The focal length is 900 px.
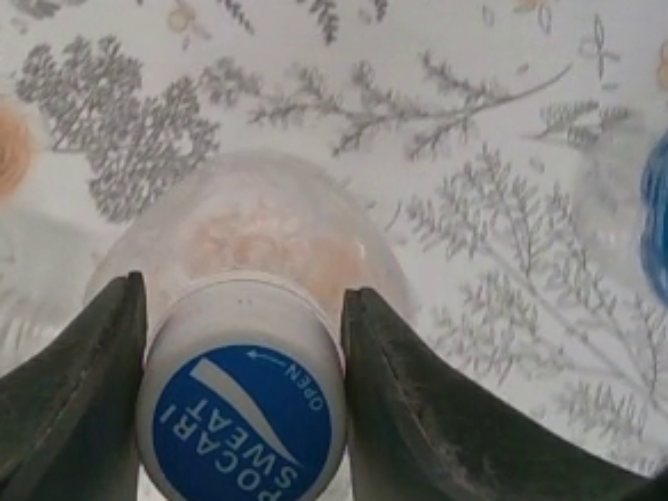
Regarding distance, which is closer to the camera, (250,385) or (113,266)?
(250,385)

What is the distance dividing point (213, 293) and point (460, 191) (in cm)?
20.0

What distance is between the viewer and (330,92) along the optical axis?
0.32 m

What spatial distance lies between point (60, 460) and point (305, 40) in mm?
260

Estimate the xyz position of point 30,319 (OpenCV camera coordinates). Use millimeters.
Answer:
(-116, 26, 339)

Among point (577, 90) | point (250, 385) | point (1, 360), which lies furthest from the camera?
point (1, 360)

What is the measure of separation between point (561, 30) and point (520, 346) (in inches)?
4.40

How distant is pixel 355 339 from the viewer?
0.13m

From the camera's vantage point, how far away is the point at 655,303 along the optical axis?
32.4cm

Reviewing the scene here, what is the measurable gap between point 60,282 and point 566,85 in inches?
7.81

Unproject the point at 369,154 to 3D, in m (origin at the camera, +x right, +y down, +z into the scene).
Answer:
(0.012, -0.035, 0.324)

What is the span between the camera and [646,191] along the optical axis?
0.24 meters

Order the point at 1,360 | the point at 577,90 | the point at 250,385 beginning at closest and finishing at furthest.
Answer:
the point at 250,385 → the point at 577,90 → the point at 1,360

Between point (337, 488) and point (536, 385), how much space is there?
81 mm

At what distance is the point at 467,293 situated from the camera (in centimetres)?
32.8

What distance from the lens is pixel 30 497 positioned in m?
0.07

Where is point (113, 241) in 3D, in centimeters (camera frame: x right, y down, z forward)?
(-8.3, -0.4, 33.4)

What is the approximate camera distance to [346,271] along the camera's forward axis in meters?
0.32

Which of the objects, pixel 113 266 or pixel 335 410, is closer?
pixel 335 410

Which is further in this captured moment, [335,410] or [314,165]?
[314,165]

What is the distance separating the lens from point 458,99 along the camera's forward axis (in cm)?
32.0

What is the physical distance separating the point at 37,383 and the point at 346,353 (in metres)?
0.05

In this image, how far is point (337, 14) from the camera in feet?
1.05
